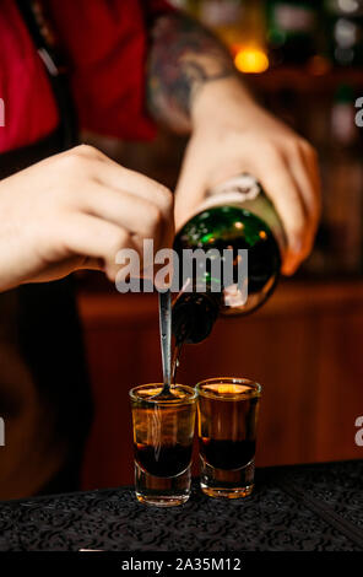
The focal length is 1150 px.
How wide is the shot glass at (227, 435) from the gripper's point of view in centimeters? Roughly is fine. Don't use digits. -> three centimetres
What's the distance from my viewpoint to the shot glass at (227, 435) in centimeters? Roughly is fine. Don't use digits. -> sixty-seven centimetres
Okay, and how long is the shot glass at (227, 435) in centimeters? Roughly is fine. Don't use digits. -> seven centimetres
